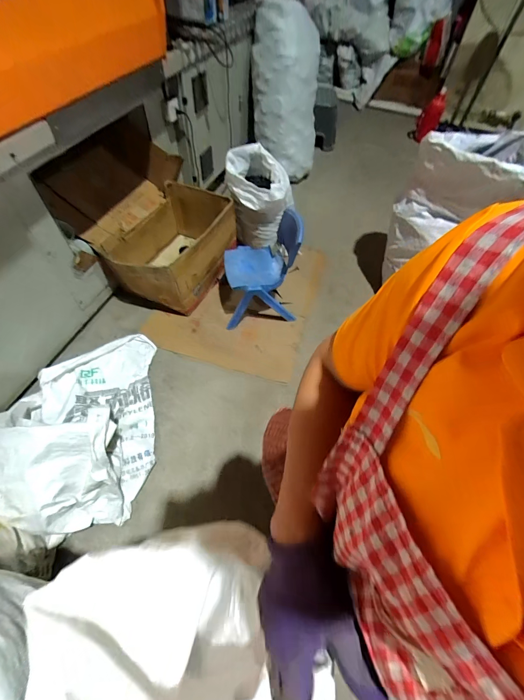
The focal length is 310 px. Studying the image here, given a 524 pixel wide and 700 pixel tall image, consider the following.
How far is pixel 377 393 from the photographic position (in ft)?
0.701

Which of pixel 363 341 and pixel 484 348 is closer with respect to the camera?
pixel 484 348

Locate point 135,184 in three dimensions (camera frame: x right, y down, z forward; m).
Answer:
(-0.748, -0.977, 1.814)

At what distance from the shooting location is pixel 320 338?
149.6 cm

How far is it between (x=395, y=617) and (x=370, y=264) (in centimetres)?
187.4

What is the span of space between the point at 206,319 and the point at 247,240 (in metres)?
0.524

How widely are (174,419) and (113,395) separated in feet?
0.962

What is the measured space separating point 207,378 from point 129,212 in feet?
3.004

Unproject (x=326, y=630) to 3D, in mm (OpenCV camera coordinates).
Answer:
(52, 226, 248)

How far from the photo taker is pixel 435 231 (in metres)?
1.259

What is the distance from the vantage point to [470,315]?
0.545 feet

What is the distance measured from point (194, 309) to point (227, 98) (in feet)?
4.598

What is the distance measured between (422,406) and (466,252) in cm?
9.2

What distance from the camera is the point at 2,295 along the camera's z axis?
3.476 ft

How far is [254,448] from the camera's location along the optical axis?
1195mm

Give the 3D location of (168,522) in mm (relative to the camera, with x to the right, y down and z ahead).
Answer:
(-326, 604, 1072)

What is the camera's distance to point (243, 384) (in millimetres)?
1318

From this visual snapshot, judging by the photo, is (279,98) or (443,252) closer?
(443,252)

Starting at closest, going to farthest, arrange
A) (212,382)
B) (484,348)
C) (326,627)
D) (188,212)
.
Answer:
(484,348)
(326,627)
(212,382)
(188,212)

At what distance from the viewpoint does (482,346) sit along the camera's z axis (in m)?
0.155

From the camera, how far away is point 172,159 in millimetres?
1629

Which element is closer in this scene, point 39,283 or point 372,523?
point 372,523

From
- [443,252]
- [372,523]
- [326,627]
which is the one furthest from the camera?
[326,627]
